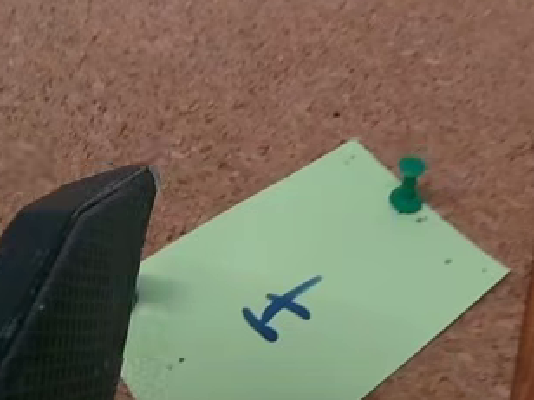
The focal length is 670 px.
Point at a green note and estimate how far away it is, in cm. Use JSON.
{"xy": [397, 274], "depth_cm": 14.2}
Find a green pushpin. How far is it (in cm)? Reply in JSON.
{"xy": [406, 200], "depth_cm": 15.5}
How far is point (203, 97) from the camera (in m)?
0.175
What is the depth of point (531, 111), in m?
0.181
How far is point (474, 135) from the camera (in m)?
0.173
